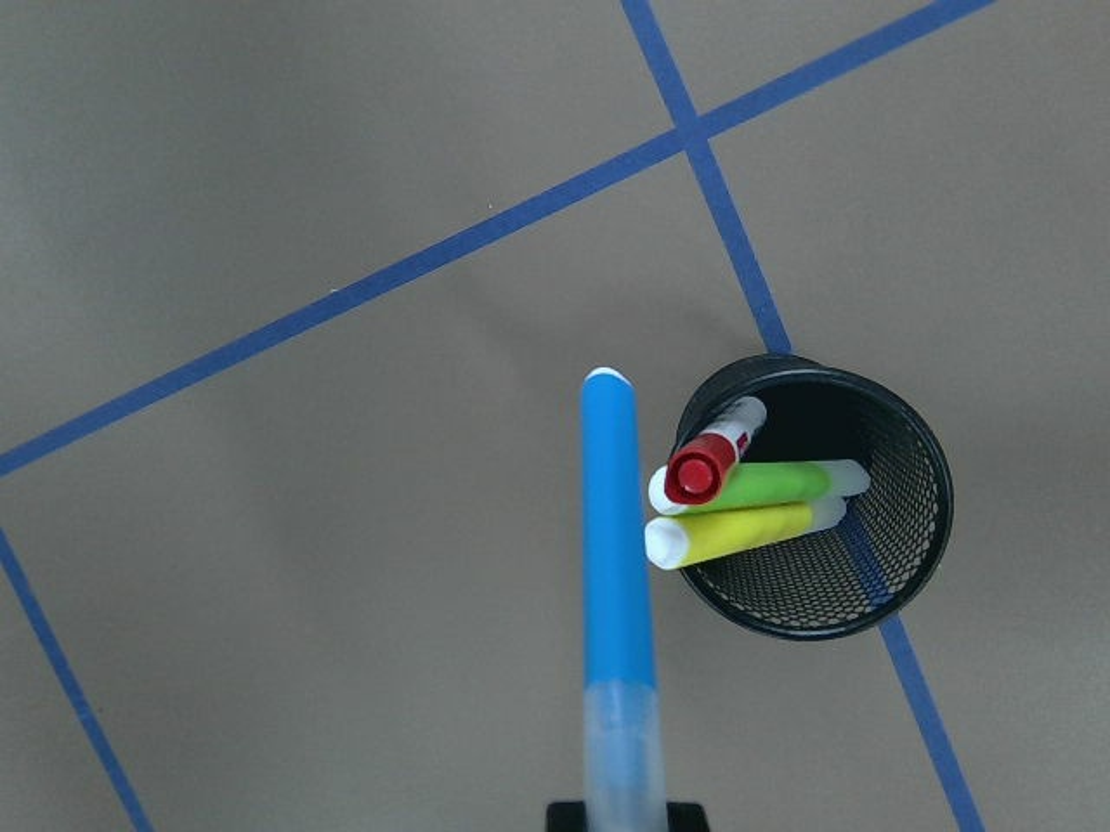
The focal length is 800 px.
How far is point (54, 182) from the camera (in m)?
0.38
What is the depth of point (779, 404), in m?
0.34
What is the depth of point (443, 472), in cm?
37.4
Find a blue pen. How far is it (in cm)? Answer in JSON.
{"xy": [626, 796], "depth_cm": 14.2}
